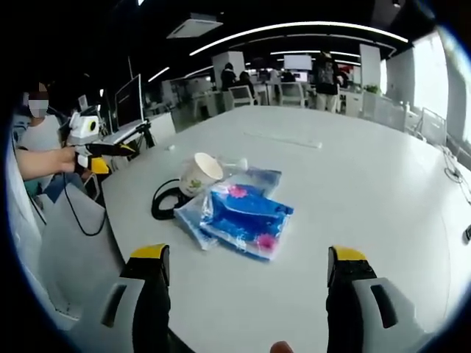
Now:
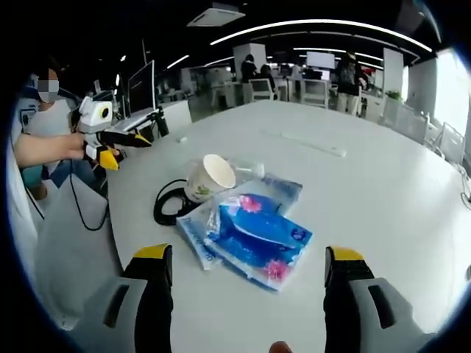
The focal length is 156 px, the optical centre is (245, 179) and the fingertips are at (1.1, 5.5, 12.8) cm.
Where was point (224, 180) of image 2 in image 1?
[213, 172]
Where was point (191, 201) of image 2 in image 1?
[186, 195]
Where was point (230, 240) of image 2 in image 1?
[223, 221]
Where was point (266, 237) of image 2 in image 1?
[253, 212]
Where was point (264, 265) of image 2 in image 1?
[254, 239]
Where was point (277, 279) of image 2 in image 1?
[266, 250]
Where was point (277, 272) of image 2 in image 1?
[266, 243]
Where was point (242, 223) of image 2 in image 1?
[232, 204]
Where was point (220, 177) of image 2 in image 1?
[210, 170]
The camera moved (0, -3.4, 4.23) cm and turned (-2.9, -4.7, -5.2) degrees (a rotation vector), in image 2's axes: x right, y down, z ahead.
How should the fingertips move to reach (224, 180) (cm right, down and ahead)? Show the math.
In image 1: (213, 172)
Lens distortion: small
Without the rotation = (213, 172) rotated by (2.9, 4.7, 5.2) degrees = (227, 162)
Shift in y = 162 − 180 = -18 px
Pixels from centre = 162 − 179 = -17 px
Depth = (focal length × move down − pixels from centre × move ahead) / shift = (156 × (-3.4) − (-17) × 4.23) / (-18) = (-530.4 − (-71.91)) / (-18) = -458.49 / (-18) = 25.5 cm
Right of the camera = (x − centre x) × depth / focal length = (224 − 245) × 25.5 / 156 = -3.4 cm
Down from the camera = (y − centre y) × depth / focal length = (180 − 179) × 25.5 / 156 = 0.2 cm
Offset = (right, down, depth) − fingertips = (-3.4, 0.2, 25.5) − (1.1, 5.5, 12.8) = (-4.5, -5.3, 12.7) cm
Between the fingers? no
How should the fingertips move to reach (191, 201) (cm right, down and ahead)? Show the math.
In image 1: (186, 195)
Lens distortion: small
Without the rotation = (186, 195) rotated by (2.9, 4.7, 5.2) degrees = (200, 182)
Shift in y = 182 − 201 = -19 px
Pixels from centre = 182 − 179 = 3 px
Depth = (focal length × move down − pixels from centre × move ahead) / shift = (156 × (-3.4) − 3 × 4.23) / (-19) = (-530.4 − 12.69) / (-19) = -543.09 / (-19) = 28.6 cm
Right of the camera ≈ -10.4 cm
Down from the camera ≈ 4.2 cm
Offset = (right, down, depth) − fingertips = (-10.4, 4.2, 28.6) − (1.1, 5.5, 12.8) = (-11.5, -1.3, 15.8) cm
Between the fingers? no
